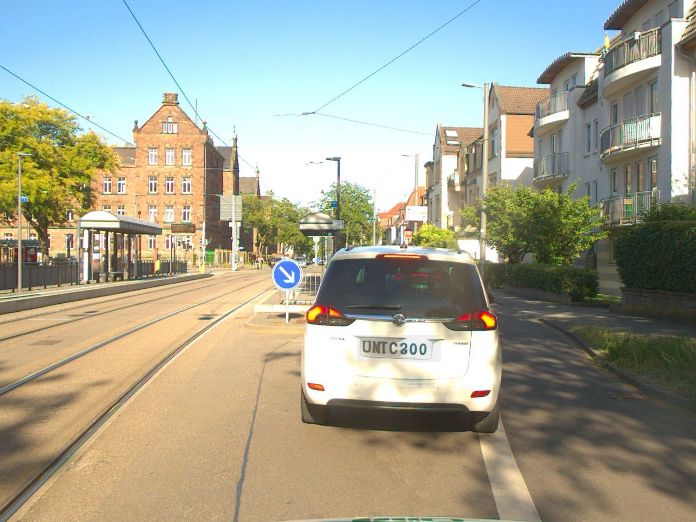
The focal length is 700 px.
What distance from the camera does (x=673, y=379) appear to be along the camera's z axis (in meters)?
8.62

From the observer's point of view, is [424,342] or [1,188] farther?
[1,188]

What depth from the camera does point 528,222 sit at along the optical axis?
98.2 feet

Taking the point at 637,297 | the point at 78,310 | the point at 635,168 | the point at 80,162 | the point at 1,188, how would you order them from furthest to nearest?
the point at 80,162 > the point at 1,188 > the point at 635,168 > the point at 78,310 > the point at 637,297

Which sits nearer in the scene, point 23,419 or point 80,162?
point 23,419

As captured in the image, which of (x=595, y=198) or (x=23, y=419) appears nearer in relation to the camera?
(x=23, y=419)

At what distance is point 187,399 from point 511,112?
4526 cm

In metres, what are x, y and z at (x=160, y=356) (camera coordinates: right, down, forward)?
(-2.91, 1.41, 11.02)

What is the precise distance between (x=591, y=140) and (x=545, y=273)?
10.8m

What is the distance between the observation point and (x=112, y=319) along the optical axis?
57.1 feet

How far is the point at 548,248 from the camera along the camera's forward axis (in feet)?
94.4

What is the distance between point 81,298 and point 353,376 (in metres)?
20.6

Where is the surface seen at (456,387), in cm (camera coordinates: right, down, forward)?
(88, 99, 572)

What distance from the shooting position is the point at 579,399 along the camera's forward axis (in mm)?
8107

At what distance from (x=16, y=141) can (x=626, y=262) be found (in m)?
48.1

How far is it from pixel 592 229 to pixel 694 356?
86.4 ft

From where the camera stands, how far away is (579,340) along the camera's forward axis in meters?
14.0

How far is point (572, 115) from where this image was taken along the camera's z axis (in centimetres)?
3466

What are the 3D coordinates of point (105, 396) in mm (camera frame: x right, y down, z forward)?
(-2686, 1436, 7875)

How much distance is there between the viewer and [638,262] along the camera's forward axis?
1802 centimetres

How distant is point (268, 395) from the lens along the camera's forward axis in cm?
787

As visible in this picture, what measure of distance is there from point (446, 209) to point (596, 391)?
193 ft

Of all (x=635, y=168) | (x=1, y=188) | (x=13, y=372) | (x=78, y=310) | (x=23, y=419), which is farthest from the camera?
(x=1, y=188)
